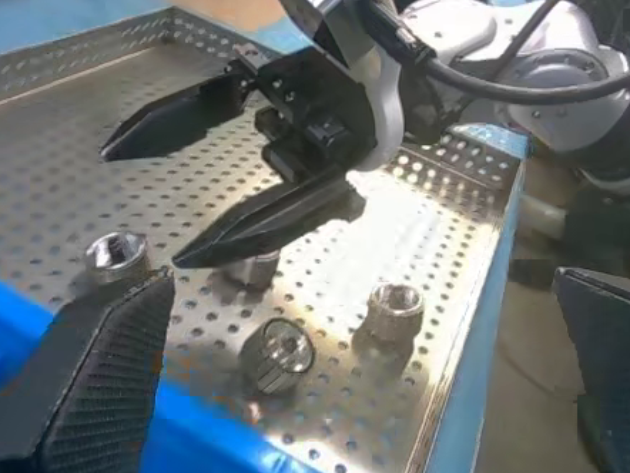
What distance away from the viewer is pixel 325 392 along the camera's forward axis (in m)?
0.302

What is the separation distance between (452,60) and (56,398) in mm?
250

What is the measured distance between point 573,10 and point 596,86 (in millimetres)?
76

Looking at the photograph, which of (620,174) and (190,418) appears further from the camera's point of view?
(620,174)

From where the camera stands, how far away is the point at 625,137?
0.980 feet

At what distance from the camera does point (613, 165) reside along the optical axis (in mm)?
312

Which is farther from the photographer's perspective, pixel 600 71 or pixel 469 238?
pixel 469 238

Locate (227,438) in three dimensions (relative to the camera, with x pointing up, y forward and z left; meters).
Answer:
(-0.075, 0.204, 0.032)

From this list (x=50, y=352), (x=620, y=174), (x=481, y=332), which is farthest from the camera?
(x=481, y=332)

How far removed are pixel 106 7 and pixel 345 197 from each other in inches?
20.02

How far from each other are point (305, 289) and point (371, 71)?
0.541 feet

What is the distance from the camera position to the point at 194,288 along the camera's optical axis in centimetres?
33.6

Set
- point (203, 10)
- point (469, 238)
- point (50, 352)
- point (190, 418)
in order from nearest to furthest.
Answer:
point (50, 352), point (190, 418), point (469, 238), point (203, 10)

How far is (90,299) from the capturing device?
0.271 feet

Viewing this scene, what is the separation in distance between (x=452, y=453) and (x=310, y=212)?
15.6 cm

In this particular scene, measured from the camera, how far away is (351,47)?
22.0cm

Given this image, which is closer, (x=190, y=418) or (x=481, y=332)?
(x=190, y=418)

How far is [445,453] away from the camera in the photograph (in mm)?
295

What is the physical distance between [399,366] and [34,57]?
377mm

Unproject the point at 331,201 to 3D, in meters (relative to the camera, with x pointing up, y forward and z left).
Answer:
(0.016, 0.252, -0.008)

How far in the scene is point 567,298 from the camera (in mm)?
102

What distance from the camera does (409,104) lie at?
0.281m

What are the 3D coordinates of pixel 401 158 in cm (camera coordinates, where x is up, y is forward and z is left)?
(7.4, 53.1, -8.2)
